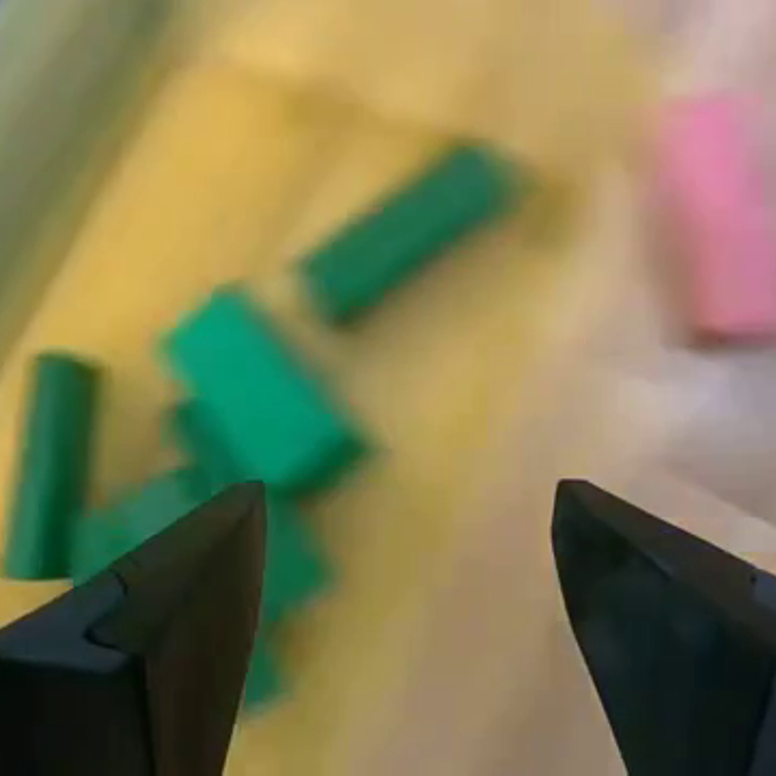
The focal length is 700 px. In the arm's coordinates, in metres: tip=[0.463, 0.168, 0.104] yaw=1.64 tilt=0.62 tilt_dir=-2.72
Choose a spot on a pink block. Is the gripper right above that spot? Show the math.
Pink block: at (721, 212)
Spot straight below the gripper: (475, 537)
Error right in the image ≈ 0.076 m
Error up in the image ≈ 0.091 m
Image right, in the arm's axes = (cos(yaw), sin(yaw)) = (cos(1.64), sin(1.64)) = (-0.069, 0.998)
Image up, in the arm's axes = (-sin(yaw), cos(yaw)) = (-0.998, -0.069)
Move = error right × image right + error up × image up = 0.076 × (-0.069, 0.998) + 0.091 × (-0.998, -0.069) = (-0.096, 0.070) m
Goal = tip + move = (0.463, 0.168) + (-0.096, 0.070) = (0.367, 0.238) m
Length of the move = √((-0.096)² + 0.070²) = 0.119 m
Lined up (within 0.02 m)? 0.119 ≥ 0.02, so no
